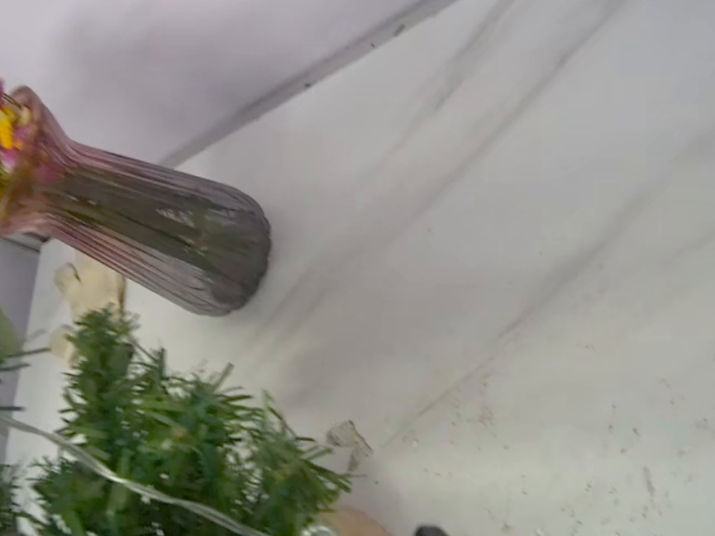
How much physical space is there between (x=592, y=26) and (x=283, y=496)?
30.3 centimetres

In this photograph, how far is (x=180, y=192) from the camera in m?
0.393

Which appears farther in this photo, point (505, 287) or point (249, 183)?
point (249, 183)

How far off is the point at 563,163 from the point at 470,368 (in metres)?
0.117

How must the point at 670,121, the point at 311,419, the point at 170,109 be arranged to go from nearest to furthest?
the point at 670,121
the point at 311,419
the point at 170,109

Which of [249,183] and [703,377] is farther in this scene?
[249,183]

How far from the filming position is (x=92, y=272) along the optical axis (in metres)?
0.605

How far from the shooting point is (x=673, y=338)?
0.295m

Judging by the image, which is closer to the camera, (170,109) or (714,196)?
(714,196)

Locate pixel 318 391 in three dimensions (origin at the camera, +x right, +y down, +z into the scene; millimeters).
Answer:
(-30, 79, 392)

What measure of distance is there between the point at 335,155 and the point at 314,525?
11.79 inches

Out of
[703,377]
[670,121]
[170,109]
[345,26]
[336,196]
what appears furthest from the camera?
[170,109]

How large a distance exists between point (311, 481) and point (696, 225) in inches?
8.54

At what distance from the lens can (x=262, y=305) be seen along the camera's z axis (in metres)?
0.443

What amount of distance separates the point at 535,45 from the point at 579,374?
0.185 meters

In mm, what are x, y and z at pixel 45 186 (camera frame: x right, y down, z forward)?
(-190, -47, 304)

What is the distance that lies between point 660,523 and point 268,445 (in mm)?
183

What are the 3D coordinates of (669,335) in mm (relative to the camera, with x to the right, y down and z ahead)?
(133, 28, 296)

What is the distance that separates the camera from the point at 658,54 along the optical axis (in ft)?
1.088

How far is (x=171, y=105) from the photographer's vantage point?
53.5 centimetres

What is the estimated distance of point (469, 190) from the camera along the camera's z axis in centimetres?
37.0

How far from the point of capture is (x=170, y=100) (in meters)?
0.529

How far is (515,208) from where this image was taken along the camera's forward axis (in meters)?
0.351
